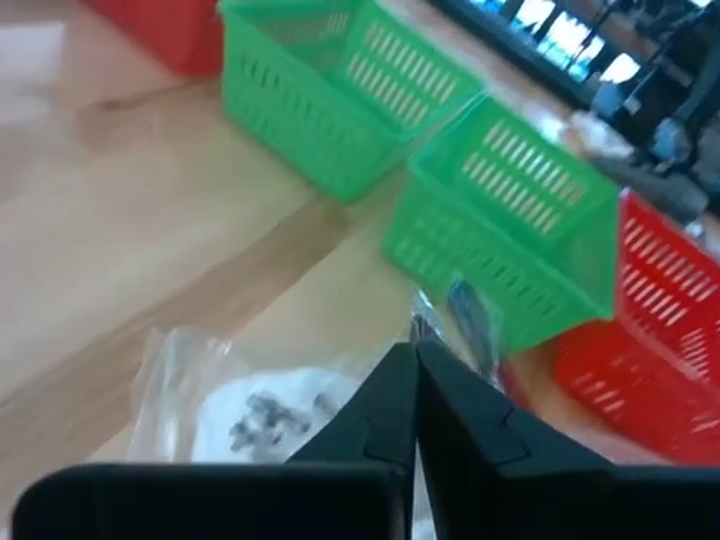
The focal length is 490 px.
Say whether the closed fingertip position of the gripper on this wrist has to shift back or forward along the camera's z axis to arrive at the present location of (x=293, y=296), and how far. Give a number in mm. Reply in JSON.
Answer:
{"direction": "forward", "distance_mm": 103}

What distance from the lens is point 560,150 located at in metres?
0.315

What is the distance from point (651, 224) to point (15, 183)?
346mm

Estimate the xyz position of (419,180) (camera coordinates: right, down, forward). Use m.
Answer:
(0.026, -0.039, 0.211)

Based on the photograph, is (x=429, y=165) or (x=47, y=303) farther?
(x=429, y=165)

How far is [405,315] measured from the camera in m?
0.234

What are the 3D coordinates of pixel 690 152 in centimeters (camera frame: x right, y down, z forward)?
(41.3, -14.7, 58.8)

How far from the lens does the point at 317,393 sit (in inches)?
5.81

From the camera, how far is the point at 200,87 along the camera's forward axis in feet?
0.926

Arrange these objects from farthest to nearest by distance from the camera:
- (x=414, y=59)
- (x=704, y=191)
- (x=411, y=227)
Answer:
1. (x=704, y=191)
2. (x=414, y=59)
3. (x=411, y=227)

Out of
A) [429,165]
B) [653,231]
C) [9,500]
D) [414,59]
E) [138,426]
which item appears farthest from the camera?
[414,59]

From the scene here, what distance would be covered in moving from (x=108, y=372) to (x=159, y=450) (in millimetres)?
31

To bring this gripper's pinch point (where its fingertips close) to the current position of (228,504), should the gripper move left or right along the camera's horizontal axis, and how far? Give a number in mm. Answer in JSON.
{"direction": "left", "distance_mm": 23}

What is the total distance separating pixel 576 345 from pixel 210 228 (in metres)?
0.180

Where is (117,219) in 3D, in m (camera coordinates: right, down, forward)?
(-0.097, -0.020, 0.198)

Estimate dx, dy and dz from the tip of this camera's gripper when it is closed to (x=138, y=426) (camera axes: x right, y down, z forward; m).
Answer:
(-0.082, 0.028, 0.042)

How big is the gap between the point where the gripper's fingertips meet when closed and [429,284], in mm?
141

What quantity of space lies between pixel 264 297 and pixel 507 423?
15.0 centimetres

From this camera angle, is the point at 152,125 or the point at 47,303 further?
the point at 152,125

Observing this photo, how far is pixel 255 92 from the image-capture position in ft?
0.820

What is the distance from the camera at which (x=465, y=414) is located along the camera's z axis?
0.230 feet

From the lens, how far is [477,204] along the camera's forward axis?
0.335 m

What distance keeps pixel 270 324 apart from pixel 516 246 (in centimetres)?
10.8

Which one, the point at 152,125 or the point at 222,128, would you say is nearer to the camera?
the point at 152,125

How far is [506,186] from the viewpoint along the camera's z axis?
0.335 m

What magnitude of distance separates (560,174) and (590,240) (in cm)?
5.7

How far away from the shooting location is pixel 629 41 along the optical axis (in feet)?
5.081
